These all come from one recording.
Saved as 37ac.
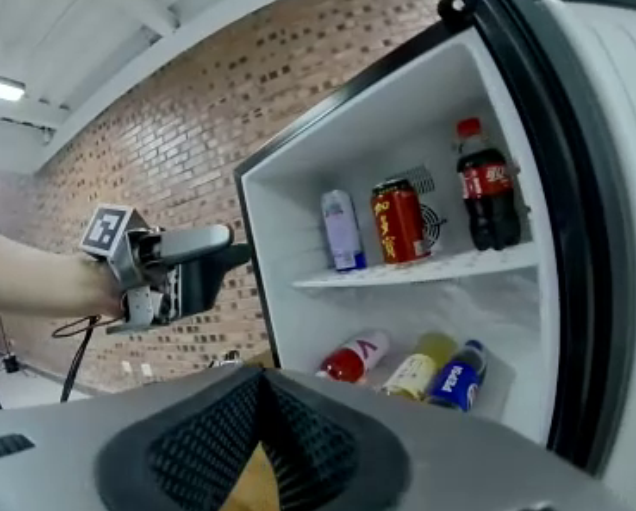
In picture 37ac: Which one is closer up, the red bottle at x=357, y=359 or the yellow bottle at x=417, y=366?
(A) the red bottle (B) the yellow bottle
B
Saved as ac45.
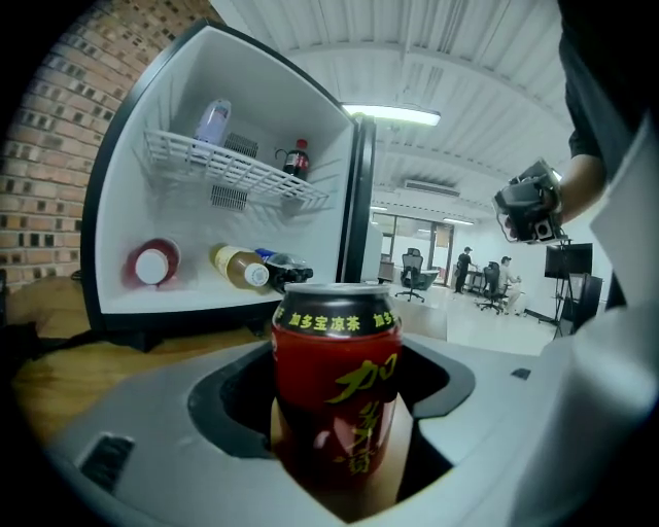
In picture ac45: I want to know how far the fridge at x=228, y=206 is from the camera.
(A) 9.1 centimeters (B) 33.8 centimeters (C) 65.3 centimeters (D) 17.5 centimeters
B
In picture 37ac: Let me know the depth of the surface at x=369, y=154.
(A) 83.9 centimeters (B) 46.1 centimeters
B
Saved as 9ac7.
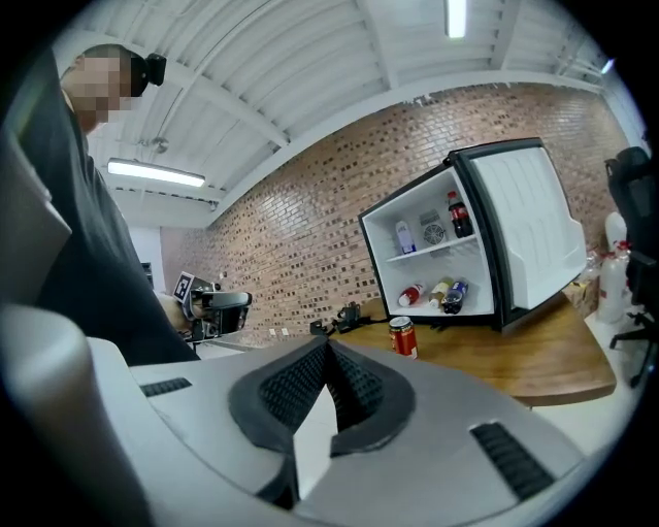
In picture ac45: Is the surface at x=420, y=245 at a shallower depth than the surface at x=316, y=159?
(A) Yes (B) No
B
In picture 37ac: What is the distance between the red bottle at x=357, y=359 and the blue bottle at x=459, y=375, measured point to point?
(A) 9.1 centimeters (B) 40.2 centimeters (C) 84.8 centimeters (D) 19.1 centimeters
D
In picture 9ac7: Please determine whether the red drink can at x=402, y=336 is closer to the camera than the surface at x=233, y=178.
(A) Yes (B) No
A
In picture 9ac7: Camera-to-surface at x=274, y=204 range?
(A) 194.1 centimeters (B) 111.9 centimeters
A
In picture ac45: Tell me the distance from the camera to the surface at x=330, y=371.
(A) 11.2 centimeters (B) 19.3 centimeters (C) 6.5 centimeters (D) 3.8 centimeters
C
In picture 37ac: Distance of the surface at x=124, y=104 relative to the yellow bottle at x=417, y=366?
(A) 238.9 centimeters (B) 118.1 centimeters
A
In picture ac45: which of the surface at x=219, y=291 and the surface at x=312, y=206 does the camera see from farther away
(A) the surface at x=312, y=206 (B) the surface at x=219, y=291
A
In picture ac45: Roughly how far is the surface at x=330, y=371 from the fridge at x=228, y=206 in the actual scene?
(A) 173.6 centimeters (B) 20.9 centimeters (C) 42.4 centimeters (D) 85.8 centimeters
C
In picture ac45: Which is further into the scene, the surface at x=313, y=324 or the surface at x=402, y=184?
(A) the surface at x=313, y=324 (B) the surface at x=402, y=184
B
